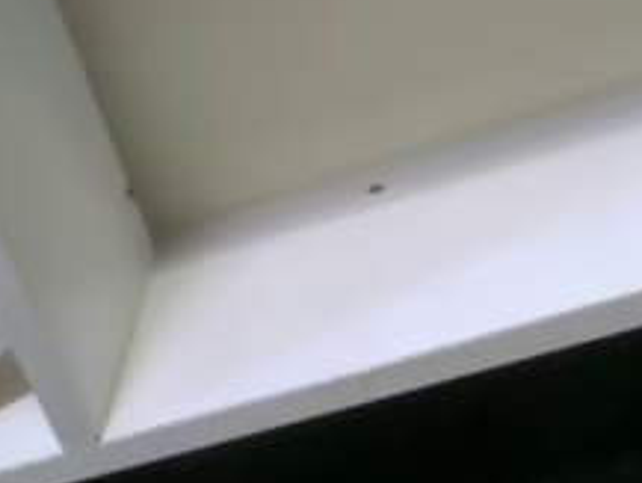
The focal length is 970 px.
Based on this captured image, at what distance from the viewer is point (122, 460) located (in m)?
0.301

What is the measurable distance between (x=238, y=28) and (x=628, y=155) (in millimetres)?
169

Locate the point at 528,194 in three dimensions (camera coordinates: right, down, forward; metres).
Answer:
(0.078, -0.017, 0.375)

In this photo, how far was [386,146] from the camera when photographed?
45.2 centimetres

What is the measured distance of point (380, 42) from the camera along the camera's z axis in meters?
0.432

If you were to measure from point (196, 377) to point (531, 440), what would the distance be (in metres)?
0.128

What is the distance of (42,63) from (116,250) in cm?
7.5

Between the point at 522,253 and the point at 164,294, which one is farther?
the point at 164,294

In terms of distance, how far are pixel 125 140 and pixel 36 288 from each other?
0.514 feet

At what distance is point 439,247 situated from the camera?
359 mm

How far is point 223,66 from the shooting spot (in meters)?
0.429

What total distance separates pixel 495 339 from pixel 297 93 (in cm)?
18.4

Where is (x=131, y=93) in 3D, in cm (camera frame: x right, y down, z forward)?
(-8.3, -6.4, 42.9)

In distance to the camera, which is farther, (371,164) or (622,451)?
(371,164)

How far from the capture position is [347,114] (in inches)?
17.50

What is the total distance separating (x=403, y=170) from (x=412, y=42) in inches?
2.15

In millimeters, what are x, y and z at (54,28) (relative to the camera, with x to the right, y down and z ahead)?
(-106, -84, 390)

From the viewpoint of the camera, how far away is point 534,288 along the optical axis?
0.310 m

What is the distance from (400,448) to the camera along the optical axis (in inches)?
14.80

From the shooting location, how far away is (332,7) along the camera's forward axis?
42.5cm
